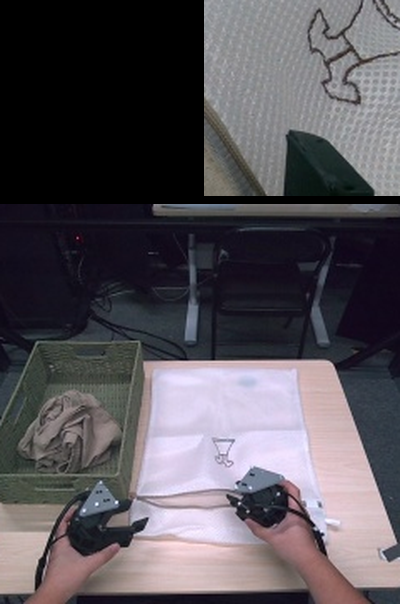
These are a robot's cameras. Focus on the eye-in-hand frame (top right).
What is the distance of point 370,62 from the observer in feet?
0.672

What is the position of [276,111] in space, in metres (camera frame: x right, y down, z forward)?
(-0.011, 0.006, 0.161)

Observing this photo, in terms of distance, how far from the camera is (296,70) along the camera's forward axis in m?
0.178

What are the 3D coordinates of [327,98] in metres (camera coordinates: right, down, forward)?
(0.011, 0.000, 0.185)

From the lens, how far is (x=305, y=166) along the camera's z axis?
0.089m

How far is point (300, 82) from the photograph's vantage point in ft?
0.582

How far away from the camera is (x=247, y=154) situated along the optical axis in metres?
0.137

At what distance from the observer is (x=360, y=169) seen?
6.83 inches

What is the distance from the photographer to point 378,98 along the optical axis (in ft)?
0.644

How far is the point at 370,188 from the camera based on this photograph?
3.13 inches

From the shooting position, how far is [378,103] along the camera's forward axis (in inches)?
7.69

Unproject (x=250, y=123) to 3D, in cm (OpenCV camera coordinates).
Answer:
(-2.0, 1.0, 14.7)
